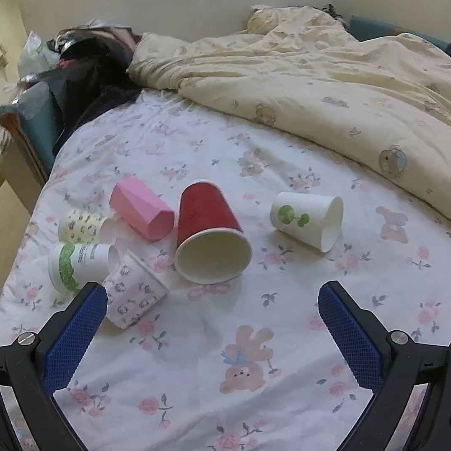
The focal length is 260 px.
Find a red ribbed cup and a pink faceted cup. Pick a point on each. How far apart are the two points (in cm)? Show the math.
Red ribbed cup: at (205, 225), depth ≈ 26.6 cm
Pink faceted cup: at (141, 208), depth ≈ 34.9 cm
Difference across the image ≈ 9.4 cm
Depth difference = 34.9 − 26.6 = 8.3 cm
Straight-line distance = √(difference across the image² + depth difference²) = √(9.4² + 8.3²) = 12.5 cm
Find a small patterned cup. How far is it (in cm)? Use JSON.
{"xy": [81, 225], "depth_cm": 33.0}
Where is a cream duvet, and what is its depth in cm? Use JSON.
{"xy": [348, 99], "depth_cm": 44.4}
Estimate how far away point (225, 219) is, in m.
0.281
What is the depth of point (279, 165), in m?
0.436
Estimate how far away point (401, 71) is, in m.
0.508
